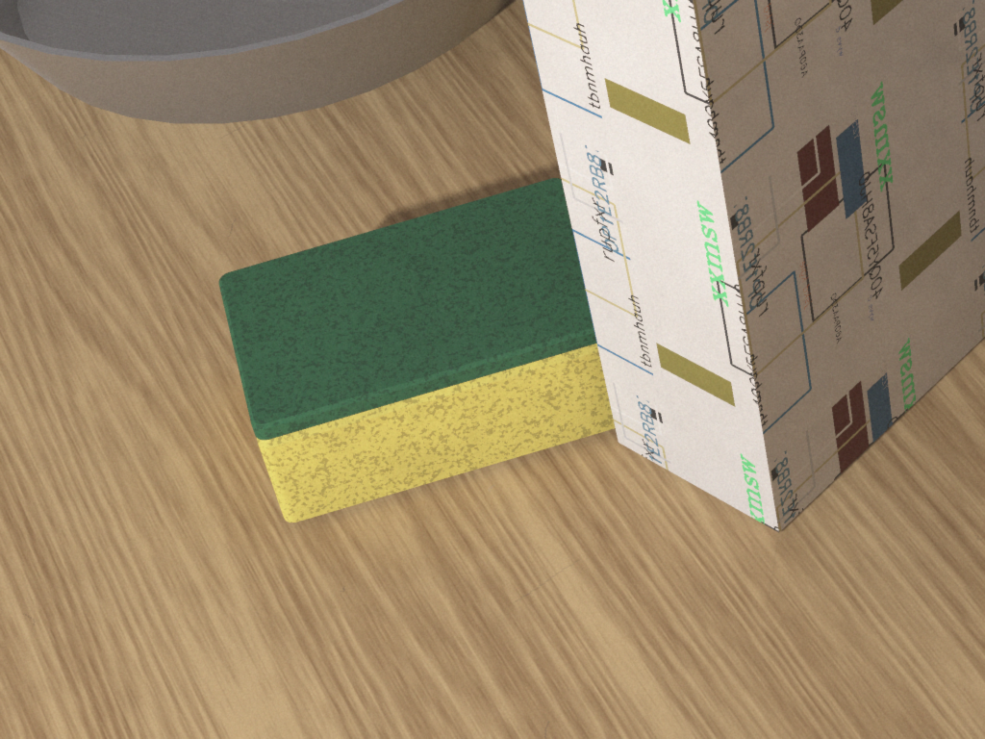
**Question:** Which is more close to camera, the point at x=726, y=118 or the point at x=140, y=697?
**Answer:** point at x=726, y=118

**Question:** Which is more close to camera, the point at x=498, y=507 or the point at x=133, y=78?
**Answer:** point at x=498, y=507

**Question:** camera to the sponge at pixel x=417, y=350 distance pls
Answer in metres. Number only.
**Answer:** 0.721

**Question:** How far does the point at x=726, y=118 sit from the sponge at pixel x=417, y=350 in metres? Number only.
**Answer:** 0.141

